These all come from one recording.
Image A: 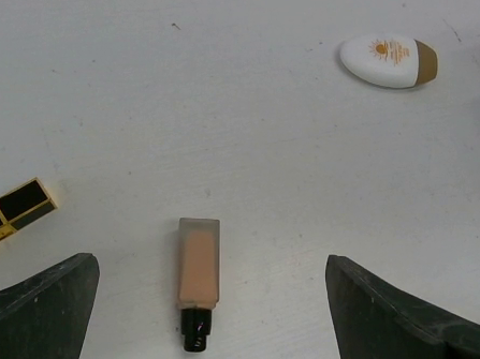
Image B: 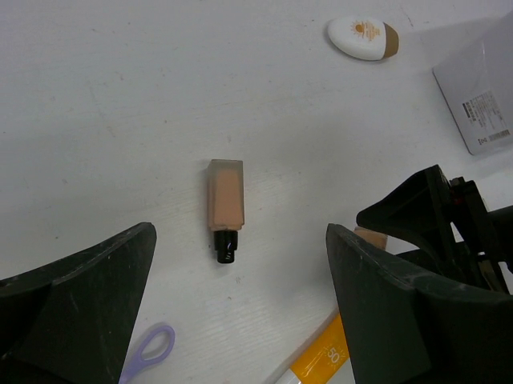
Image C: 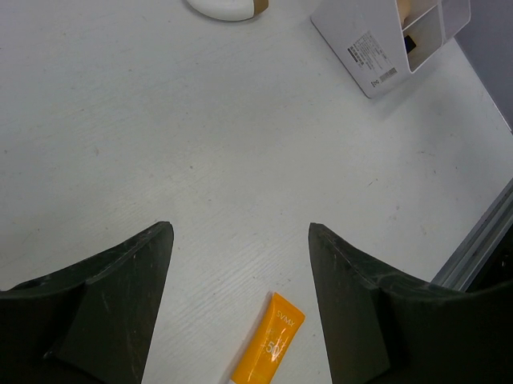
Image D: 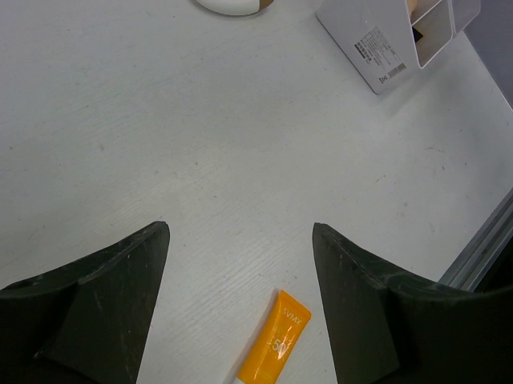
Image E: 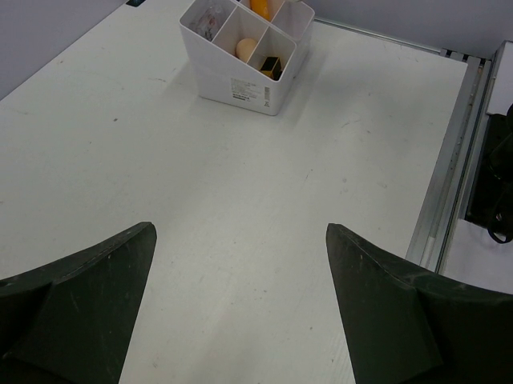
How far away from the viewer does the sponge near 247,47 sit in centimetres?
49.3
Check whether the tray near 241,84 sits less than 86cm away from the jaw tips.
yes
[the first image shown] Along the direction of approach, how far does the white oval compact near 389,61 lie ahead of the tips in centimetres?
30.5
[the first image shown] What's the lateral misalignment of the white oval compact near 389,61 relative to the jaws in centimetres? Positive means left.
-16.7
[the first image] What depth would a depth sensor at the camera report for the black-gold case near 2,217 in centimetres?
31.6
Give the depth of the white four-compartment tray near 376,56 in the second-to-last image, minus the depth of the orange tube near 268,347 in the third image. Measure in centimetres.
9.7
